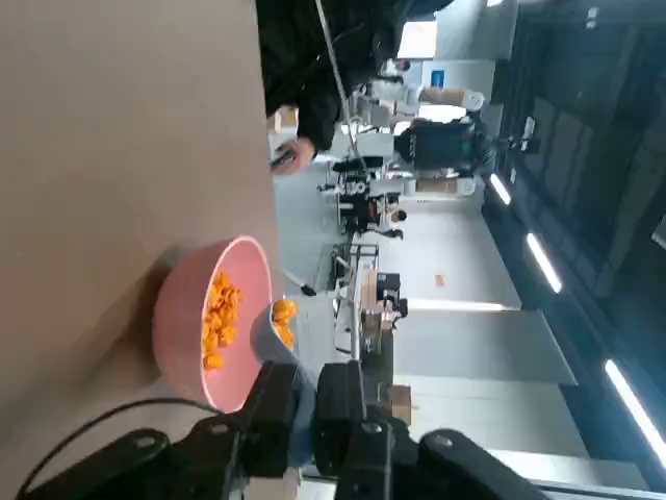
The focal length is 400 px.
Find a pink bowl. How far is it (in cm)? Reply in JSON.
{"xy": [223, 388], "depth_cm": 32.4}
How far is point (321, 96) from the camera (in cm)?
112.6
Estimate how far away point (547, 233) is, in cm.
583.6
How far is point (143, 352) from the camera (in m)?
0.279
